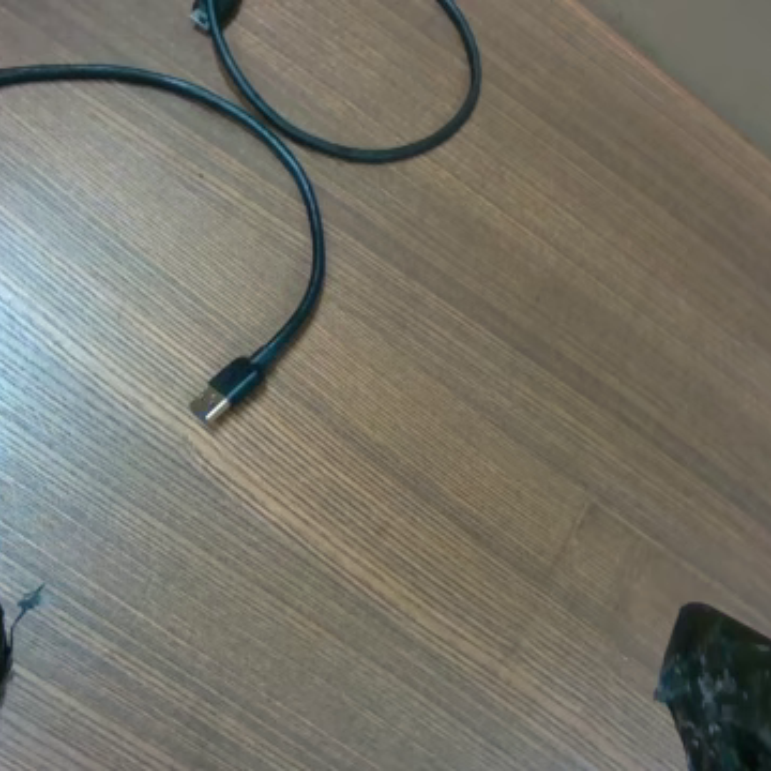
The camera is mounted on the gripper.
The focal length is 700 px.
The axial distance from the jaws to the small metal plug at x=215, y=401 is 18.3 centimeters.
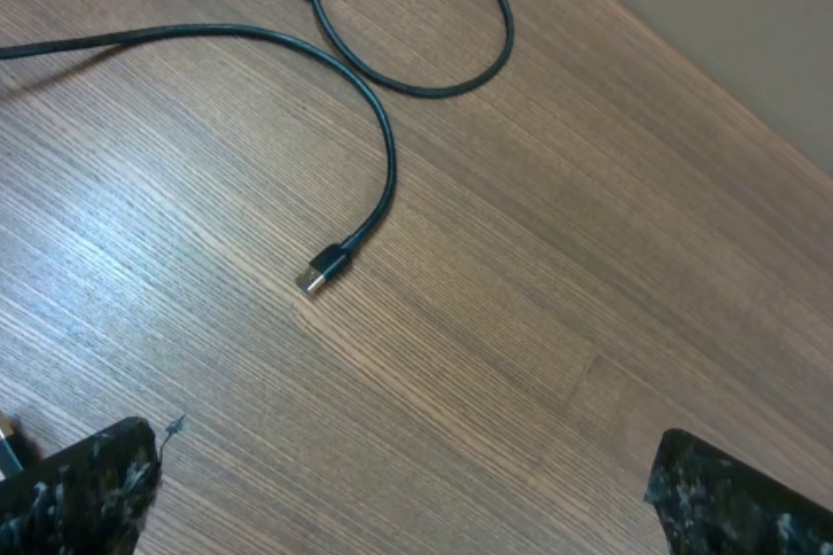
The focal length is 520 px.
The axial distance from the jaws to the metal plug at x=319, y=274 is 18.4 centimeters.
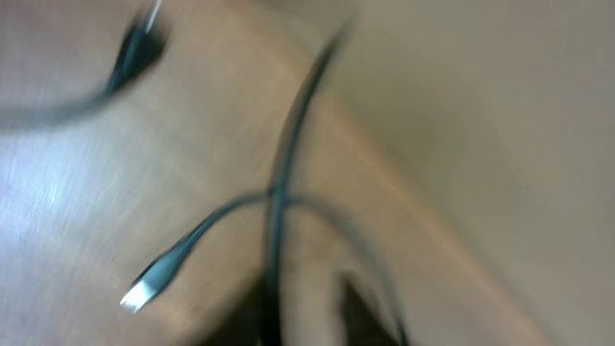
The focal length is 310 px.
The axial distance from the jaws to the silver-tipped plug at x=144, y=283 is 5.8 centimeters.
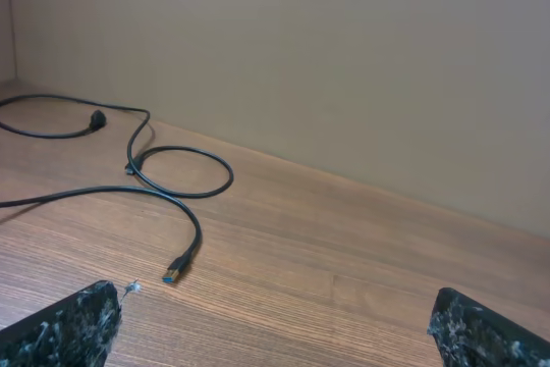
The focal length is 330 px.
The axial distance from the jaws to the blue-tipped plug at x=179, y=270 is 18.1 centimeters.
